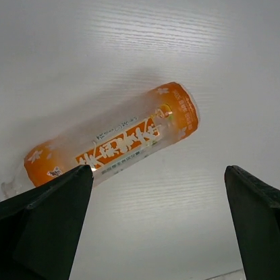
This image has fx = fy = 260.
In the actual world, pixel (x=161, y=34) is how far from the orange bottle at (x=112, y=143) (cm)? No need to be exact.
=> 15 cm
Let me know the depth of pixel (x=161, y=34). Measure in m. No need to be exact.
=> 0.32 m
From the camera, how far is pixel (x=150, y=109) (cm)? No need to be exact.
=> 27 cm
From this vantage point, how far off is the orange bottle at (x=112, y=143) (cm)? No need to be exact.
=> 26 cm
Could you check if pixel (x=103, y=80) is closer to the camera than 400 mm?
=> yep
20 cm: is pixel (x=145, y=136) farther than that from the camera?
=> yep
